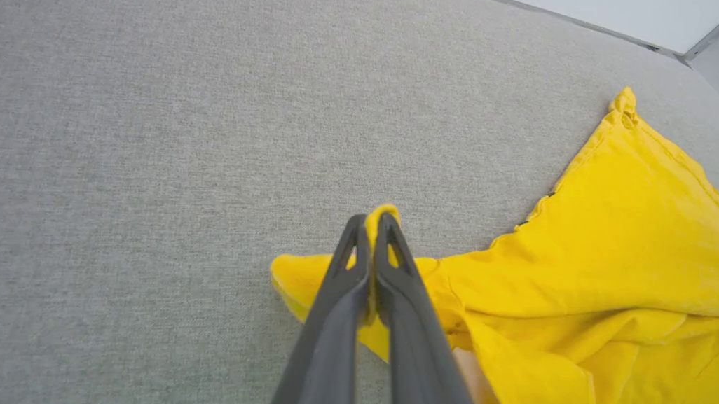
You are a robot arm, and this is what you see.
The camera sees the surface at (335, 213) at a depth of 7.5 inches.
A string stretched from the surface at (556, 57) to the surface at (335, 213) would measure 12.7 inches.
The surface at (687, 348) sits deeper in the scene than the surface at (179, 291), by 2.8 inches.
